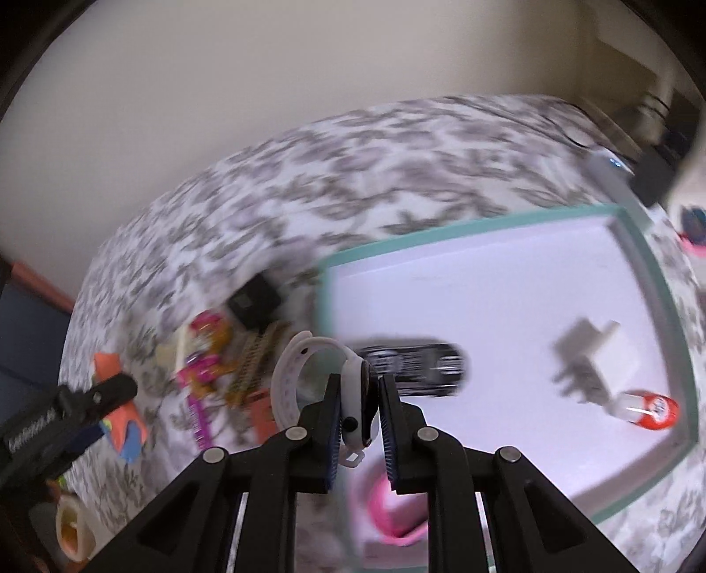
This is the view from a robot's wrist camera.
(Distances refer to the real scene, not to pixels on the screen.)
distance from pixel (x=507, y=326) to pixel (x=288, y=457) is roughly 0.163 metres
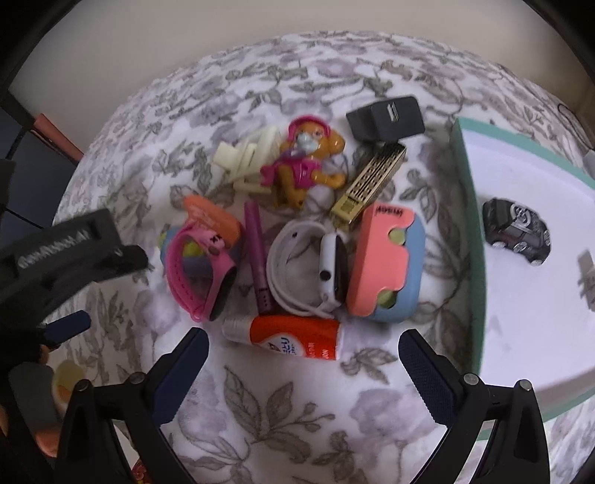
distance from pixel (x=281, y=187) to pixel (x=486, y=159) is roughly 0.180 metres
